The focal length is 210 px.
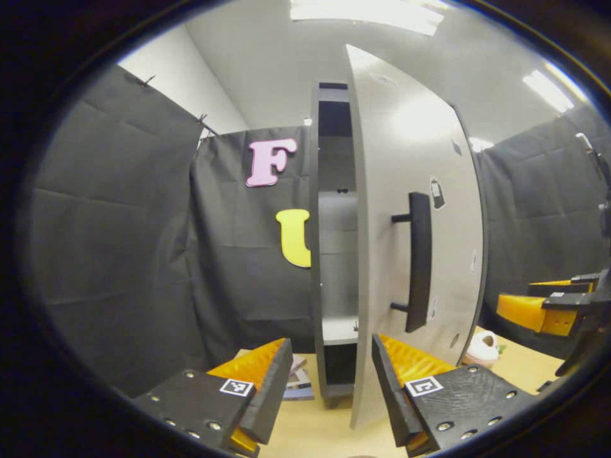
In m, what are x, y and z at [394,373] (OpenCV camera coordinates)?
(0.045, 0.090, 0.076)

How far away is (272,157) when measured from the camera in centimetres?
111.9

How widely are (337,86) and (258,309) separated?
1.069m

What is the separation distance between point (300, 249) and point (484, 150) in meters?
1.898

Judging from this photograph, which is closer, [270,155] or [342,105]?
[342,105]

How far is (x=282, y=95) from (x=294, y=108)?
334mm

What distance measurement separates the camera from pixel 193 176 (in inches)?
40.98

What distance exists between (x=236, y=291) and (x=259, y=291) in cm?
12.4

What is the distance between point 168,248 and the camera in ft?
2.748

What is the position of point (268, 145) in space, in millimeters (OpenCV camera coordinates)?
(-237, -575, 1134)

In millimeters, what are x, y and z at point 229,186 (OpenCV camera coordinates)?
(-433, -273, 1073)

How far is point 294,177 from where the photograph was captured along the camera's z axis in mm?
1086

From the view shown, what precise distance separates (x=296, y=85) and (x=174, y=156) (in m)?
1.960

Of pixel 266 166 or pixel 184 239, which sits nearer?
pixel 184 239

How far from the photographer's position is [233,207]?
104.2 centimetres

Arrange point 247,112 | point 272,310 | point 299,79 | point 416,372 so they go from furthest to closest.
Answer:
point 247,112
point 299,79
point 272,310
point 416,372

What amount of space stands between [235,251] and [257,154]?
0.650 meters

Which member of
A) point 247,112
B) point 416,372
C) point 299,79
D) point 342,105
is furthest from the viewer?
point 247,112

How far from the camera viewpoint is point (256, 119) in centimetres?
274.2

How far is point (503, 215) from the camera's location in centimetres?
93.7

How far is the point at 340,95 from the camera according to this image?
0.419 m

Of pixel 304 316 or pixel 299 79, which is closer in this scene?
pixel 304 316

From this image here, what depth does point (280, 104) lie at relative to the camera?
92.68 inches
